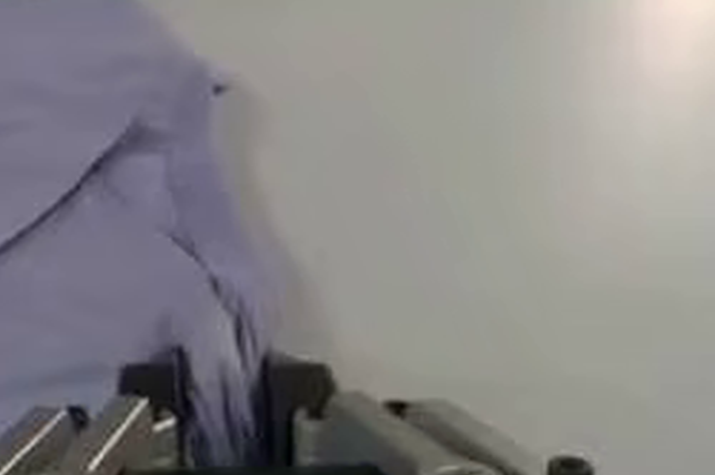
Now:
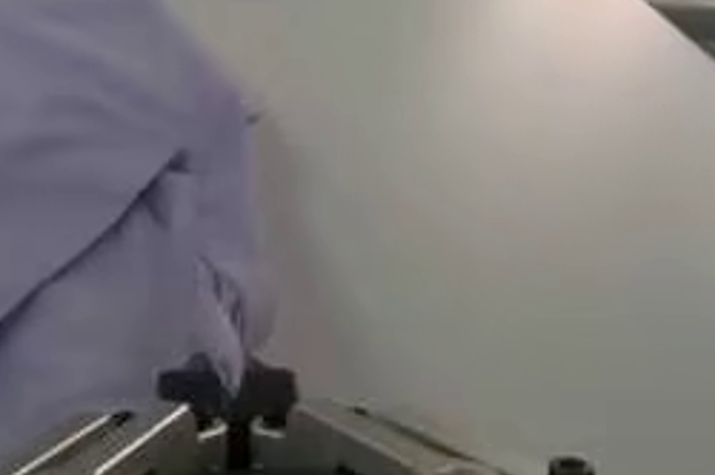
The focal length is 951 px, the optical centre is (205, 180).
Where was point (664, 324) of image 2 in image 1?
out of view
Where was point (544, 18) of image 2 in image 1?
out of view
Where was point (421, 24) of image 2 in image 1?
out of view
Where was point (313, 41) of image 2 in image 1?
[602, 374]
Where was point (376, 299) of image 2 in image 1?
out of view
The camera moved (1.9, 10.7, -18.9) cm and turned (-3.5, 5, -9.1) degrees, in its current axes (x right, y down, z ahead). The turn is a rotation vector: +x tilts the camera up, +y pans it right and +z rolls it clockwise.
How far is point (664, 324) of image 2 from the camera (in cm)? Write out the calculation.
Match in image 1: out of view, so can't triangulate
Depth: about 30.9 cm
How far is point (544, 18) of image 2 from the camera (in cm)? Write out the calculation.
Match in image 1: out of view, so can't triangulate
Depth: about 47.8 cm
